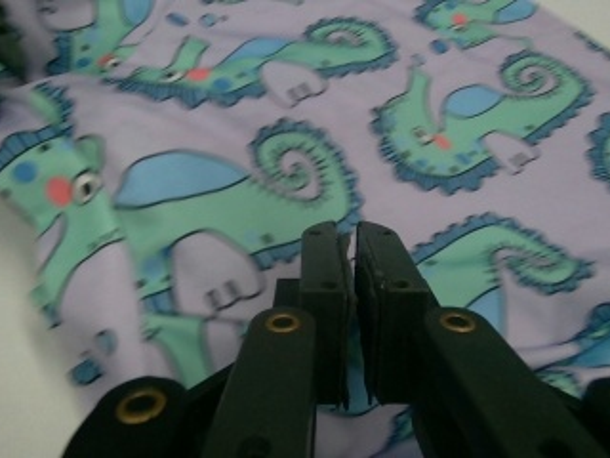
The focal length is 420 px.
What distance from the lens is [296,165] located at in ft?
0.448

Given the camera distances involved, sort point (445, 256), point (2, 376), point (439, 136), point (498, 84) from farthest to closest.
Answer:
point (498, 84) > point (439, 136) > point (445, 256) > point (2, 376)

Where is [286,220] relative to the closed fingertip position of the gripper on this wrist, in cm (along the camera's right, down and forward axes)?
(-1.6, -0.9, 1.4)

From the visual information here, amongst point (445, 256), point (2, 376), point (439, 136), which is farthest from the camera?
point (439, 136)

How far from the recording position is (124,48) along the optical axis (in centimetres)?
16.4

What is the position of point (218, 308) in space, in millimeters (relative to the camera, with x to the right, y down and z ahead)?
(-19, 18, 93)

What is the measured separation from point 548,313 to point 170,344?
0.109m

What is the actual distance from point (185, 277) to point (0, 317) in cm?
5.9

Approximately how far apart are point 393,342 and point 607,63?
0.219m

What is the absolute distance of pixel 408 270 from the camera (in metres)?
0.082

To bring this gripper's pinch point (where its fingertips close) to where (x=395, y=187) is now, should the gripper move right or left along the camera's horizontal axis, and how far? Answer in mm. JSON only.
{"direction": "right", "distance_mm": 22}

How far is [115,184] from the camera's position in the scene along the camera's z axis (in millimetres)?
114

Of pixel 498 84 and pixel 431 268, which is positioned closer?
pixel 431 268

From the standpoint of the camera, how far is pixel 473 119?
0.179 metres

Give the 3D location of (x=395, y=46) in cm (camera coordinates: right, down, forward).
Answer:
(4.0, -8.0, 18.1)

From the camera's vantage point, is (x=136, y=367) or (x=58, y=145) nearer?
(x=136, y=367)

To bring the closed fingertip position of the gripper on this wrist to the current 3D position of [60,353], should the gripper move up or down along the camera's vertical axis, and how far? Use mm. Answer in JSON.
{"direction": "down", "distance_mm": 29}

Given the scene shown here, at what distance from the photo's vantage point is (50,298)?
0.341 feet

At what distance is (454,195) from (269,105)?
0.249ft

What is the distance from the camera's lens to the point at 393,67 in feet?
0.566

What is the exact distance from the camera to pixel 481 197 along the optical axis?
0.518 feet

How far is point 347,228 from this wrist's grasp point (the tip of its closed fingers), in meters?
0.025

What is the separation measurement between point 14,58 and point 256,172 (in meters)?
0.092

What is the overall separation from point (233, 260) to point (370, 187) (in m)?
0.058

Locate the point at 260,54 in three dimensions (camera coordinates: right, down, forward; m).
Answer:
(-0.017, -0.065, 0.154)

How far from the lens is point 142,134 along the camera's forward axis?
0.117m

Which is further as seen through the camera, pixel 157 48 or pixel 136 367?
pixel 157 48
